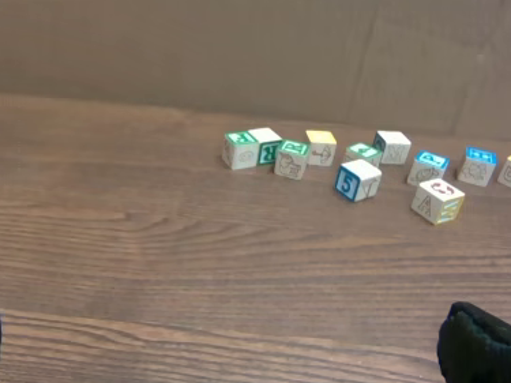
Can I get the width of the cropped cube seen at (357, 183)?
roughly 4.2 centimeters
How far apart are the green-edged cube seen at (290, 164) and the cropped cube seen at (357, 183) in real space, point to point?
approx 7.1 centimeters
